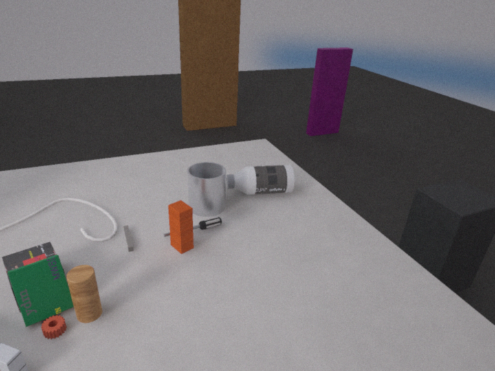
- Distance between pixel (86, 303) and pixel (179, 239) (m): 0.17
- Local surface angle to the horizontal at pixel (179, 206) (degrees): 0
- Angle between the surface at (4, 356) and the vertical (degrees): 90
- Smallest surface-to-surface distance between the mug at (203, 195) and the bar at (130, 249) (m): 0.12
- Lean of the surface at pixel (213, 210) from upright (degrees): 0
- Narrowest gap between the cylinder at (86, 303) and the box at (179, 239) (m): 0.15
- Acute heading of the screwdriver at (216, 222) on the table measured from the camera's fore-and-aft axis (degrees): 60
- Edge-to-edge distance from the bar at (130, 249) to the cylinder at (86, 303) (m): 0.11
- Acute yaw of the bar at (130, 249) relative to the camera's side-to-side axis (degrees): 67
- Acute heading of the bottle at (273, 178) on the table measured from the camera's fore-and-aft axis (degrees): 78
